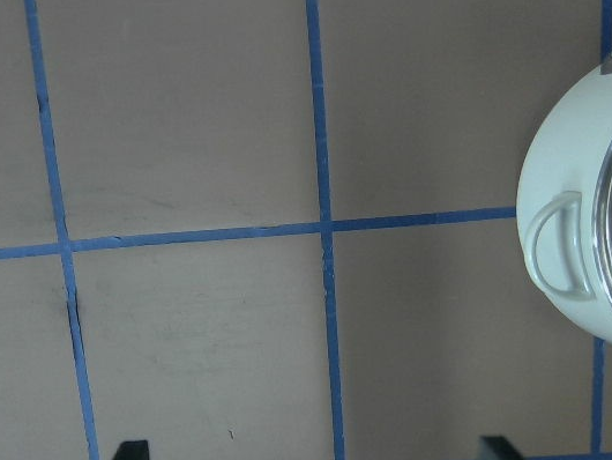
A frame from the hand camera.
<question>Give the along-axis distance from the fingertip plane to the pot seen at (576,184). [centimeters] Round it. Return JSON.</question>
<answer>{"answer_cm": 20}</answer>
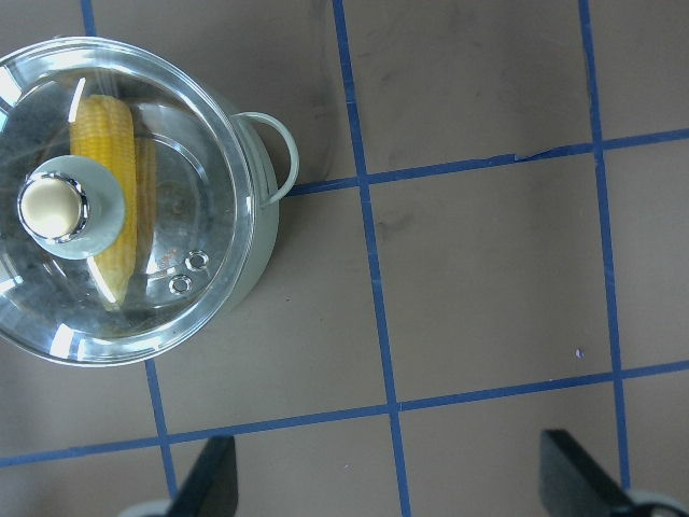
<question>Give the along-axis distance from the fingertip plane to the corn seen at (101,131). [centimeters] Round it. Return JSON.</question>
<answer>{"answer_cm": 25}</answer>
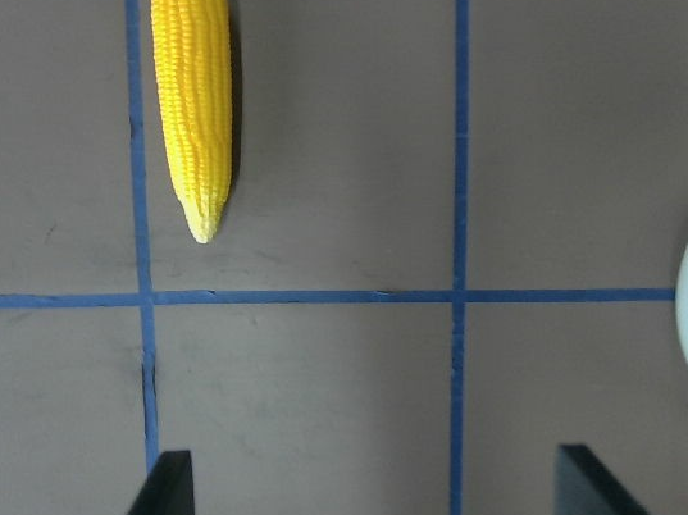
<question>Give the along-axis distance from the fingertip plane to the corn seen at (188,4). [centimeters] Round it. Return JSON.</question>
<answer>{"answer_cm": 25}</answer>
